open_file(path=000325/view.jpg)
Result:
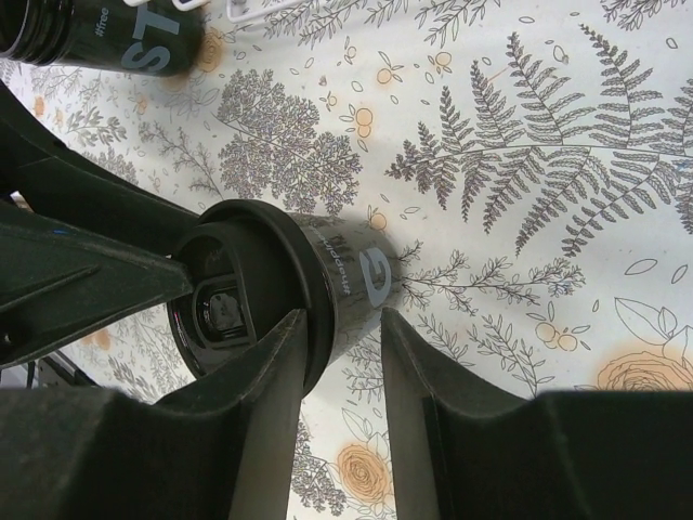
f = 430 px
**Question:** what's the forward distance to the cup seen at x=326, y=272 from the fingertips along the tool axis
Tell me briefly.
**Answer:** 0.023 meters or so.

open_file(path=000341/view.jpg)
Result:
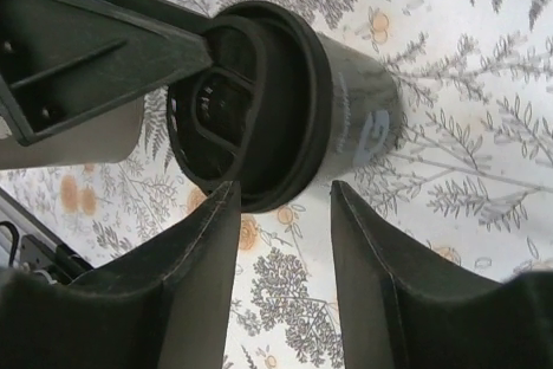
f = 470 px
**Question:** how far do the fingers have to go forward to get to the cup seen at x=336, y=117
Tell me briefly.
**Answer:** 0.044 meters in the pointing direction.

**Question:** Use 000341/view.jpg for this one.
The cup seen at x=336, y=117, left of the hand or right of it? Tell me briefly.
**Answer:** Going by the photo, right.

